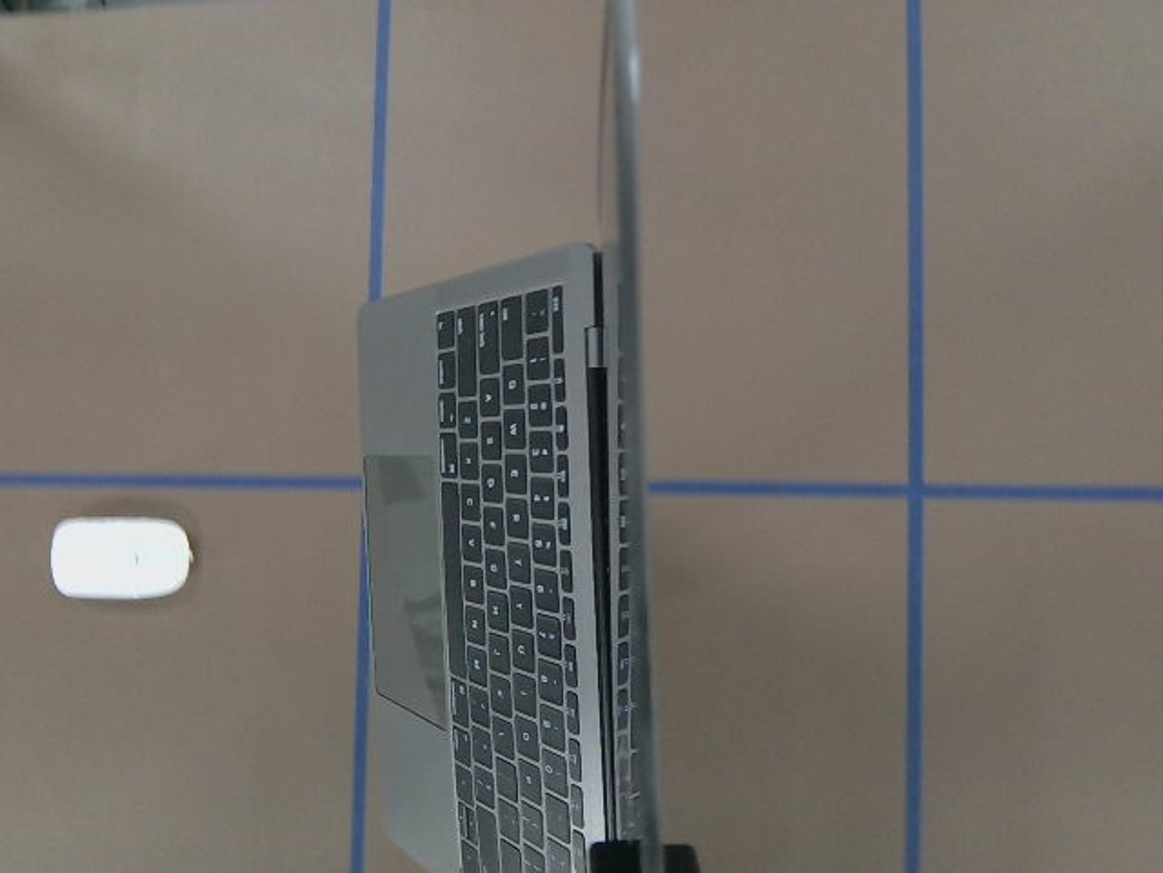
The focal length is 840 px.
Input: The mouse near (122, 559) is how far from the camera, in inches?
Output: 26.0
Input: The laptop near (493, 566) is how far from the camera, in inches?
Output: 12.0
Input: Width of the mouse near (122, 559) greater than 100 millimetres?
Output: No.
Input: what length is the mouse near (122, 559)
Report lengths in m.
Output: 0.121
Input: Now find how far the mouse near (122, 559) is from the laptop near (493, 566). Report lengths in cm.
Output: 48.7
